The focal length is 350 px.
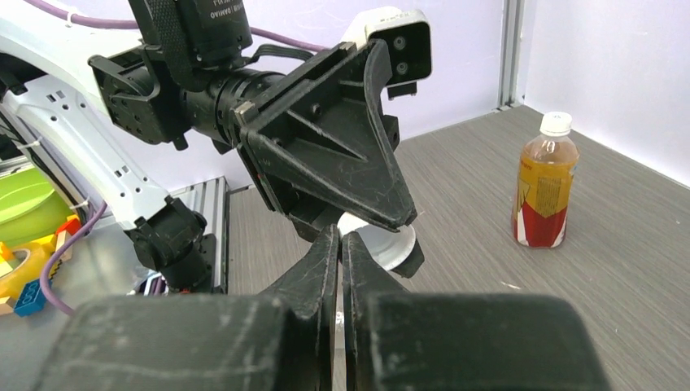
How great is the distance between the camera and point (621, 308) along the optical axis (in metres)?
0.40

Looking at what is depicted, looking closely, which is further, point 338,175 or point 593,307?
point 593,307

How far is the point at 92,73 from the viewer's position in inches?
10.90

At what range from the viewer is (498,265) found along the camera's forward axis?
48.1cm

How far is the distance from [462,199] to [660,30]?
0.38 meters

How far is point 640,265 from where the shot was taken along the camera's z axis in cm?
43.6

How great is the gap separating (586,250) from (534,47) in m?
0.50

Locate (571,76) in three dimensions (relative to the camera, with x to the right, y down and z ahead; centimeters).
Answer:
(44.5, -23.8, 69.0)

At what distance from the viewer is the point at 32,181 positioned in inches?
33.86

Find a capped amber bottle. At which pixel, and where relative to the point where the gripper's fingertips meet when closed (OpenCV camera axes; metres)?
[545,184], offset (0.243, -0.032, 0.274)

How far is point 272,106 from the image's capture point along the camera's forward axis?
0.17 meters

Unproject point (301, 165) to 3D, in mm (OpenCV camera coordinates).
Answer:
(-19, -13, 150)

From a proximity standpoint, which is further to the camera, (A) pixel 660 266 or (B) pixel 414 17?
(A) pixel 660 266

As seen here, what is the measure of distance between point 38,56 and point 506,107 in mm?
869

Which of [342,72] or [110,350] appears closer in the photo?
[110,350]

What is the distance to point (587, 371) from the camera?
0.098ft

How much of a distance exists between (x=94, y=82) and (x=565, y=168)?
47.8 cm

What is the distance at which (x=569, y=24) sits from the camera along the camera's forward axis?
0.66 metres
